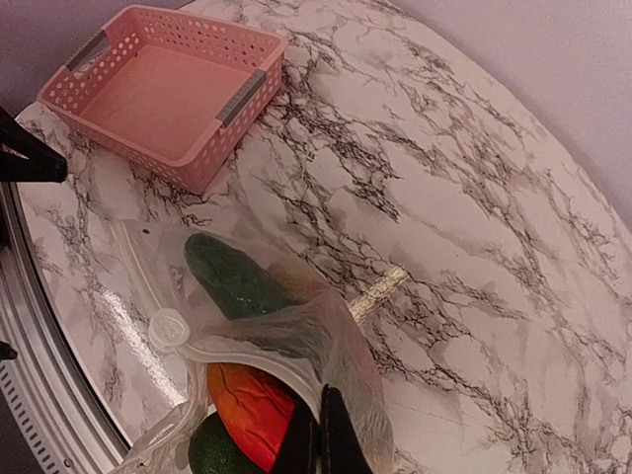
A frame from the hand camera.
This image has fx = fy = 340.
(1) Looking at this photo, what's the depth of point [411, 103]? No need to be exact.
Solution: around 43 cm
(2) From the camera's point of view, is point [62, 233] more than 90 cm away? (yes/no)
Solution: no
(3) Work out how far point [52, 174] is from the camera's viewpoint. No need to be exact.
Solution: around 14 cm
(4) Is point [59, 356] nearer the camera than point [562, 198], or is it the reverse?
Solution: point [59, 356]
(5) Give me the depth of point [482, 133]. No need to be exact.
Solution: around 42 cm
